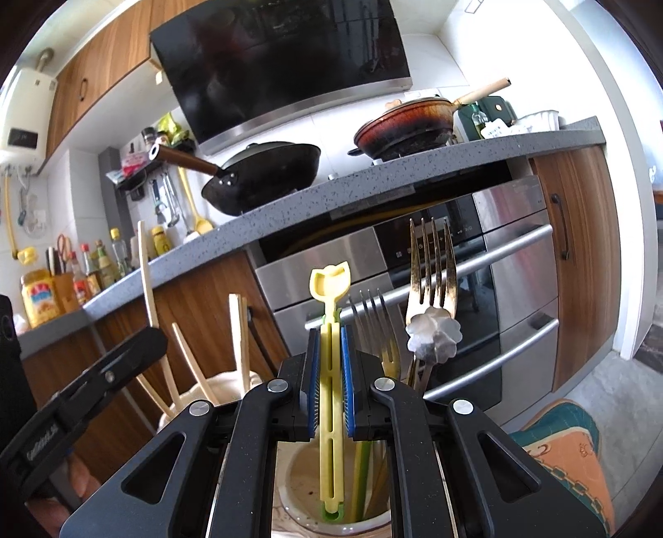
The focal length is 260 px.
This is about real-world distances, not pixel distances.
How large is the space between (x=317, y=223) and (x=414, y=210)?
18.5 centimetres

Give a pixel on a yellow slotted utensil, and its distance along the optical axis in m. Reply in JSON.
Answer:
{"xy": [330, 397], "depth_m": 0.102}

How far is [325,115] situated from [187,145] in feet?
1.875

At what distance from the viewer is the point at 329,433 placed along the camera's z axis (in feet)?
0.298

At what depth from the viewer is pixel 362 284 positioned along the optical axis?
16.03 inches

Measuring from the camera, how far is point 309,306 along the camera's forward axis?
41.0cm

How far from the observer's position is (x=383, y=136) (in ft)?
1.927

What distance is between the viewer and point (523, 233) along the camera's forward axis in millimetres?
396

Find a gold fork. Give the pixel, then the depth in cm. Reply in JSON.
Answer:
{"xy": [432, 301], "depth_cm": 12.3}

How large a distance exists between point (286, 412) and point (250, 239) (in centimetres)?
32.5

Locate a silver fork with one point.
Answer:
[373, 327]

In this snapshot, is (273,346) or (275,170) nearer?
(273,346)

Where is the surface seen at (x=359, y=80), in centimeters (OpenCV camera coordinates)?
(10.6, -74.9, 77.9)

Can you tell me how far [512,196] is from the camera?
1.266 ft

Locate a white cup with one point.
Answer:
(298,513)

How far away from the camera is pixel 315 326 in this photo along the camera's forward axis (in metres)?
0.366

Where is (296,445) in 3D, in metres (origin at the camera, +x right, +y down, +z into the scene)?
(-0.021, 0.099, 0.122)

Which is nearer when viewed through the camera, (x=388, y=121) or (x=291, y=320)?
(x=291, y=320)

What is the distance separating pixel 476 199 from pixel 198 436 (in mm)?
480

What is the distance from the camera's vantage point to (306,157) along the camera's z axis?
2.000 feet

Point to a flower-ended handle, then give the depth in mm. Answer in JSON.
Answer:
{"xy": [433, 333], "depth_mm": 112}

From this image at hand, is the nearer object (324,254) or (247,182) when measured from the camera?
(324,254)
